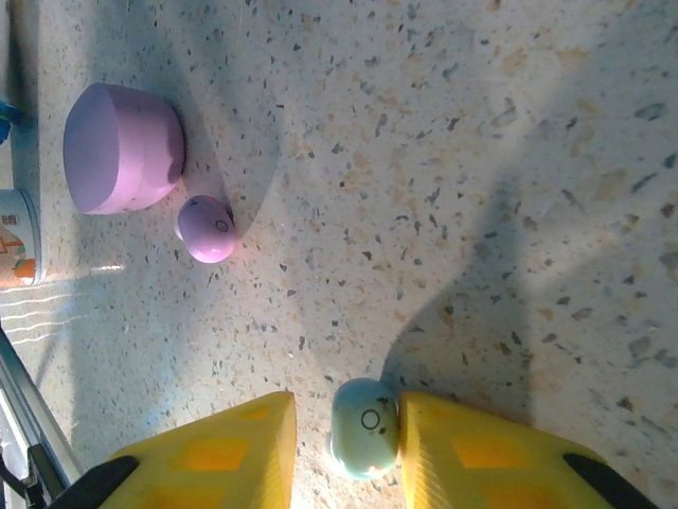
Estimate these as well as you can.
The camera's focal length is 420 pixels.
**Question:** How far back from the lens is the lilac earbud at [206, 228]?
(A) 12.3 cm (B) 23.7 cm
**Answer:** A

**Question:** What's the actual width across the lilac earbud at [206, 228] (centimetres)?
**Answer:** 1.6 cm

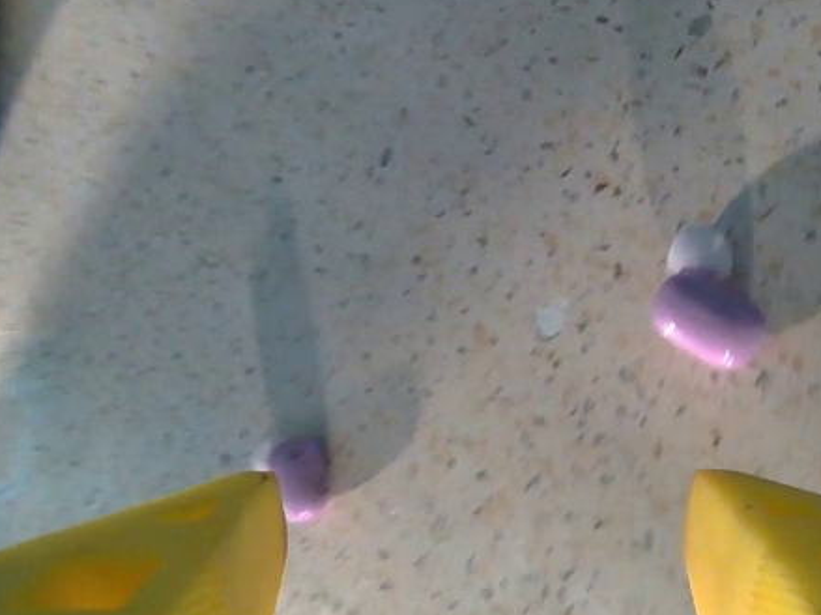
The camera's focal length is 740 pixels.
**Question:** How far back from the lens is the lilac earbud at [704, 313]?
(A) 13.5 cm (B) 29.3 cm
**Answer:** A

